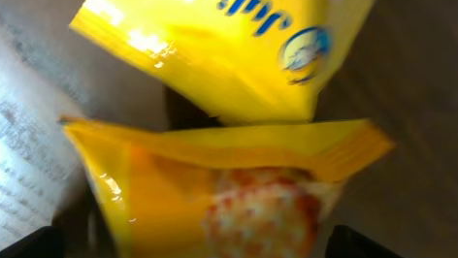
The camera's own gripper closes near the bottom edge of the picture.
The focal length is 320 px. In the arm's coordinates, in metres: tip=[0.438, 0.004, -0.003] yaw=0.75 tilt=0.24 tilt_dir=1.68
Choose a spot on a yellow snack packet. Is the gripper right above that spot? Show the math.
Yellow snack packet: at (217, 195)
Where the gripper would land: (186, 236)
Gap right in the image ≈ 0.001 m
Gap up in the image ≈ 0.032 m
Image right, in the arm's axes = (cos(yaw), sin(yaw)) = (cos(0.75), sin(0.75)) = (0.732, 0.682)
Image up, in the arm's axes = (-sin(yaw), cos(yaw)) = (-0.682, 0.732)
Move = gap right × image right + gap up × image up = 0.001 × (0.732, 0.682) + 0.032 × (-0.682, 0.732) = (-0.021, 0.024) m
New position = tip + move = (0.438, 0.004) + (-0.021, 0.024) = (0.417, 0.028) m
Distance to move = √((-0.021)² + 0.024²) = 0.032 m
Lined up (within 0.02 m)? 0.032 ≥ 0.02, so no
